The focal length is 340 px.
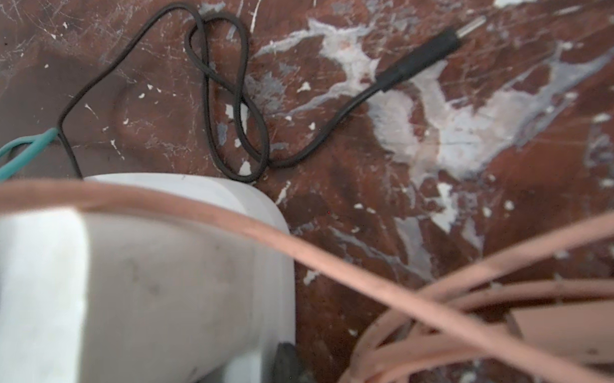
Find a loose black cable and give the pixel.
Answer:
[232, 94]

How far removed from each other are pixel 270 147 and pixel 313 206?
0.085 ft

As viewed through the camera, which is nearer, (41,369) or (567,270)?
(41,369)

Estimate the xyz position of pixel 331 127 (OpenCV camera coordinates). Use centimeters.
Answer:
(0.7, -2.0, 11.9)

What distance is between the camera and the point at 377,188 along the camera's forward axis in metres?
0.115

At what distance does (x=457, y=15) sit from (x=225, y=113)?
83 millimetres

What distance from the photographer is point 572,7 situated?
103 mm

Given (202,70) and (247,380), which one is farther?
(202,70)

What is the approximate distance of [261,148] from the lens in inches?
4.94

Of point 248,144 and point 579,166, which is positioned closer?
point 579,166

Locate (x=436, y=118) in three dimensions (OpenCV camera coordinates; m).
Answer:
(0.037, -0.021, 0.111)

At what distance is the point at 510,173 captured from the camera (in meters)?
0.106

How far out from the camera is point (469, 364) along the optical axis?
0.352 feet

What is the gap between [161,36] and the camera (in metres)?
0.146

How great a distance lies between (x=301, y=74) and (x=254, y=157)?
33 millimetres

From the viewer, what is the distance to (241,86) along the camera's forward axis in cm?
13.0

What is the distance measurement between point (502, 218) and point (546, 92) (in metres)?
0.033

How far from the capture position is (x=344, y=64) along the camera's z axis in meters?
0.120

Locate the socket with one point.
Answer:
[185, 282]
